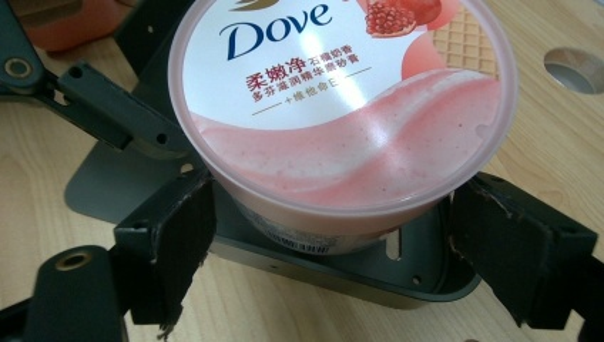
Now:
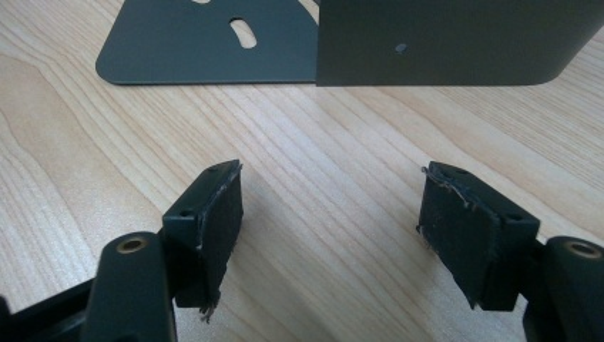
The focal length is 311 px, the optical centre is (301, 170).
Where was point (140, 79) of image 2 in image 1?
[93, 212]
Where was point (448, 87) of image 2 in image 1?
[323, 289]
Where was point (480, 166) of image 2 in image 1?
out of view
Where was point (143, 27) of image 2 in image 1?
[115, 156]
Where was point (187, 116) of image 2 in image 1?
hidden
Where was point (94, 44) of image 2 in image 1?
[75, 163]
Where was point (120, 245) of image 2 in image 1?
on the gripper
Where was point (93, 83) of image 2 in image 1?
[61, 204]
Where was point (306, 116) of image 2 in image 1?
[199, 285]
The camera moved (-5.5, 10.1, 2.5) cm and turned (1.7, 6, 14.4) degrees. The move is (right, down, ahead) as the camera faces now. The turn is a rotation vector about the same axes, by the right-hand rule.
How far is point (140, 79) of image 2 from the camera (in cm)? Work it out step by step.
Same point in image 1: (93, 212)
Lens distortion: small
Without the rotation = (93, 212) rotated by (-1.7, -6, -14.4) degrees = (61, 284)
Parallax in y = 284 - 79 = 205 px
Pixels from centre = 284 - 170 = 114 px
Depth = (focal length * move down - pixels from centre * move ahead) / parallax = (311 * 10.1 - 114 * 2.5) / 205 = (3141.1 - 285) / 205 = 2856.1 / 205 = 13.9 cm
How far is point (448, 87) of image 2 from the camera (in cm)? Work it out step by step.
Same point in image 1: (323, 289)
Lens distortion: small
Without the rotation = (323, 289) rotated by (-1.7, -6, -14.4) degrees = (321, 294)
Parallax in y = 294 - 87 = 207 px
Pixels from centre = 294 - 170 = 124 px
Depth = (focal length * move down - pixels from centre * move ahead) / parallax = (311 * 10.1 - 124 * 2.5) / 207 = (3141.1 - 310) / 207 = 2831.1 / 207 = 13.7 cm
